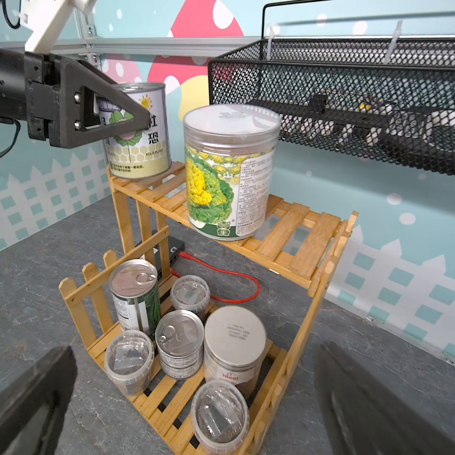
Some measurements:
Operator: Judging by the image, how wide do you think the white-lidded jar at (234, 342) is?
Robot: 3.0 inches
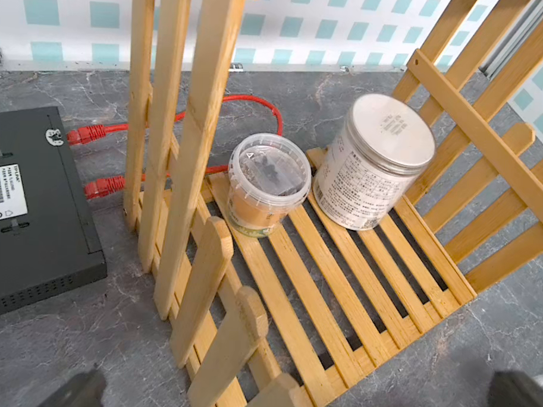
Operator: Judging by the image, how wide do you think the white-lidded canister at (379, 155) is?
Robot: 3.1 inches
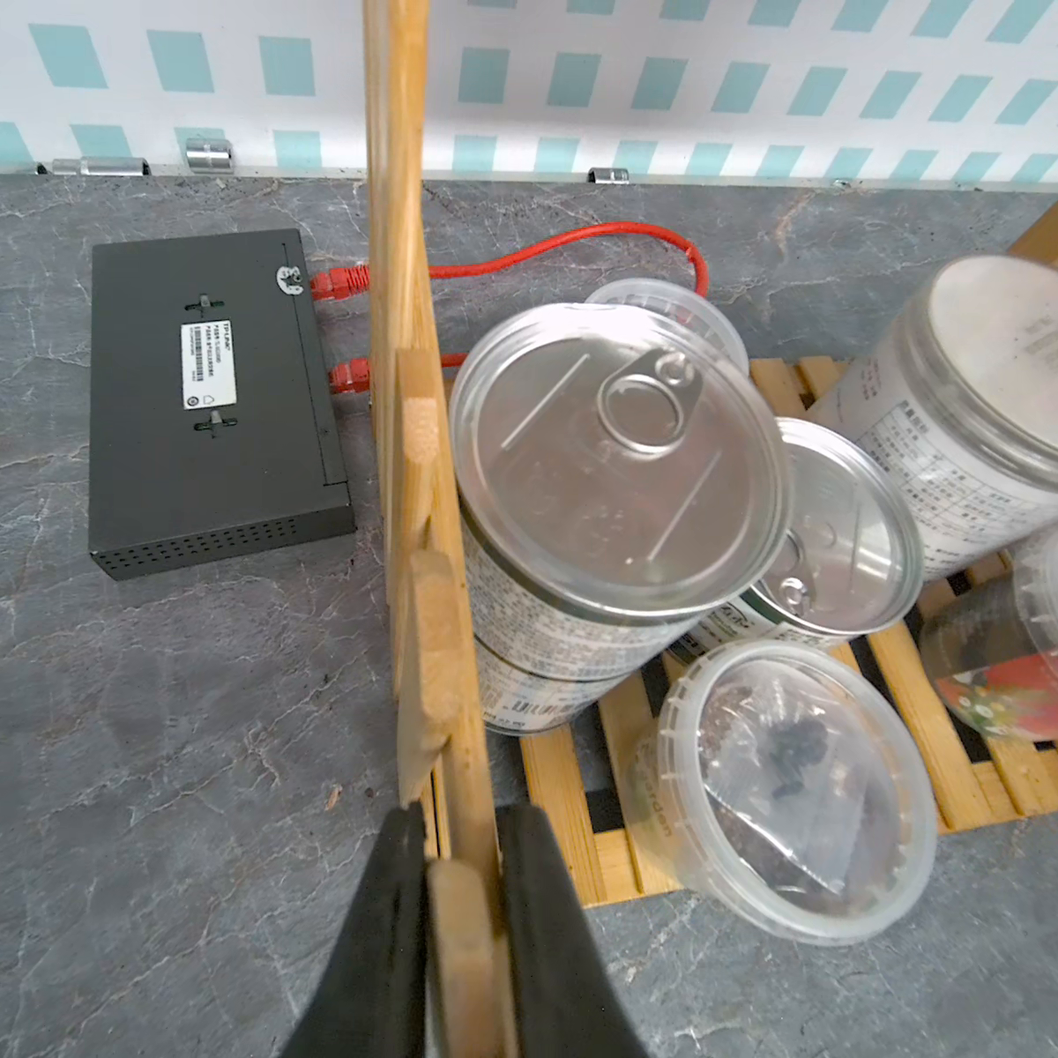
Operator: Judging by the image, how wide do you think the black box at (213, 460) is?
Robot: 3.8 inches
